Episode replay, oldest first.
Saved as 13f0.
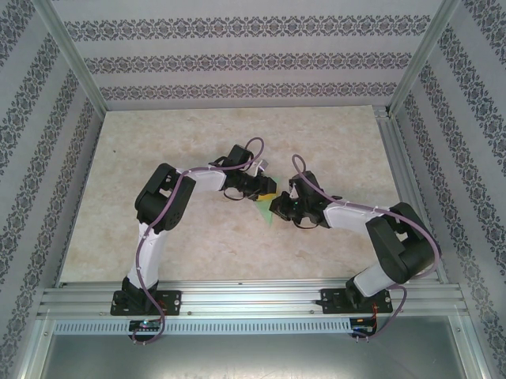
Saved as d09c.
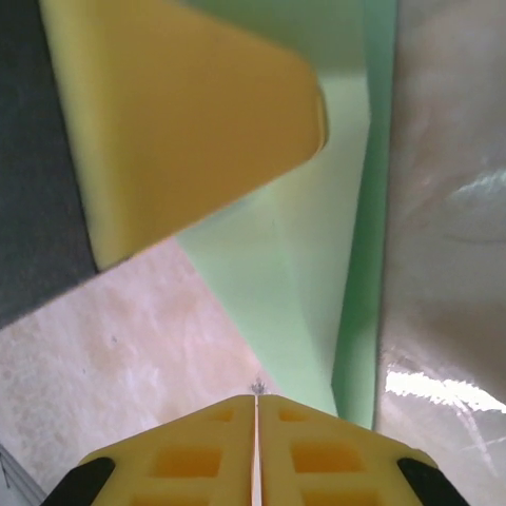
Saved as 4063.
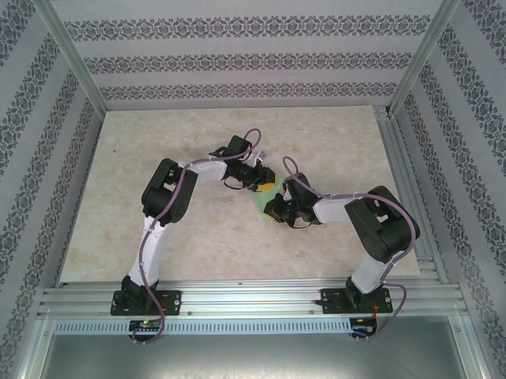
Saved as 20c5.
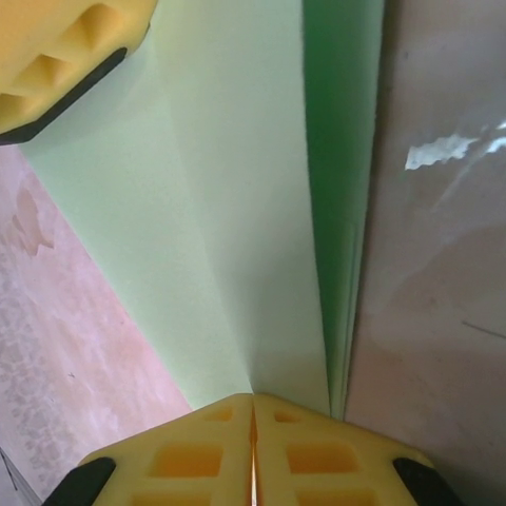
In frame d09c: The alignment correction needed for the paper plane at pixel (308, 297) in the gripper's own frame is 1.5 centimeters right and 0.9 centimeters up.
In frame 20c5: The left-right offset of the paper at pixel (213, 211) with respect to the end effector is 0.9 centimeters left.
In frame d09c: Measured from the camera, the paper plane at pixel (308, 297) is 12.2 centimeters away.
